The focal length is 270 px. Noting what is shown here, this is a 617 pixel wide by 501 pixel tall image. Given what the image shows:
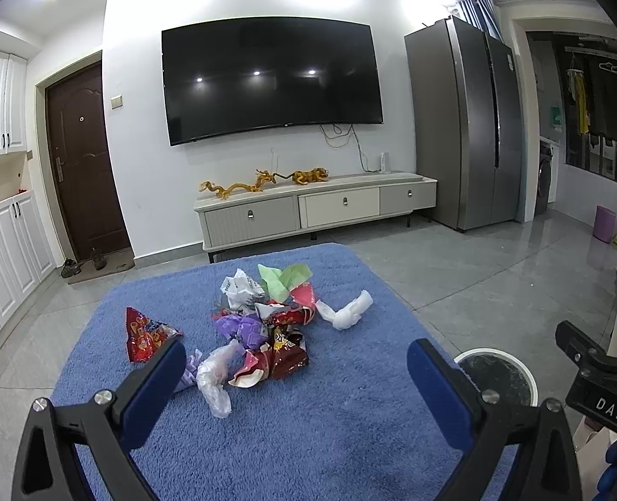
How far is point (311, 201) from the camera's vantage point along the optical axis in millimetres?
1691

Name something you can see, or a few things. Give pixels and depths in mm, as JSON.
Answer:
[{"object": "red snack bag", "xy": [146, 333], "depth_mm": 305}, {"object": "grey TV cabinet", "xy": [318, 214], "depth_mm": 1743}, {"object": "white tissue wad", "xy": [346, 311], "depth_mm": 349}, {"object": "large TV", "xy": [271, 78], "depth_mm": 1495}]

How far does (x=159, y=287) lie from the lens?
0.499 meters

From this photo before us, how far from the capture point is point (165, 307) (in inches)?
16.96

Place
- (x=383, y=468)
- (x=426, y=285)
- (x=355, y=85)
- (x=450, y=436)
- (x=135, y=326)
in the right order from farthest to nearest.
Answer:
(x=355, y=85), (x=426, y=285), (x=135, y=326), (x=383, y=468), (x=450, y=436)

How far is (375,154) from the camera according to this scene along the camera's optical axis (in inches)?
79.43

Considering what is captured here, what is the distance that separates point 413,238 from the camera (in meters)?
1.835

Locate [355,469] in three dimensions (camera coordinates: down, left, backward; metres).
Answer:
(0.194, -0.045, -0.172)

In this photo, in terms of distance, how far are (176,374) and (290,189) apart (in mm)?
1630

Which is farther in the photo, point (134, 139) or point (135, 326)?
point (134, 139)

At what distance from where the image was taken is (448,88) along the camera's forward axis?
1.511 m

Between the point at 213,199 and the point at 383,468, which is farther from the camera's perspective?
the point at 213,199

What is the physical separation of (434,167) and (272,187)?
1344mm

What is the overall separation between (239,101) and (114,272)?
5.241 ft

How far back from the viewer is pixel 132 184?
4.916 ft

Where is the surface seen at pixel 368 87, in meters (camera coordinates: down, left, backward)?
(-1.249, -0.467, -1.712)

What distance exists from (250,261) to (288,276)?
0.670 ft

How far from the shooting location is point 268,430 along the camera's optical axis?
219 millimetres
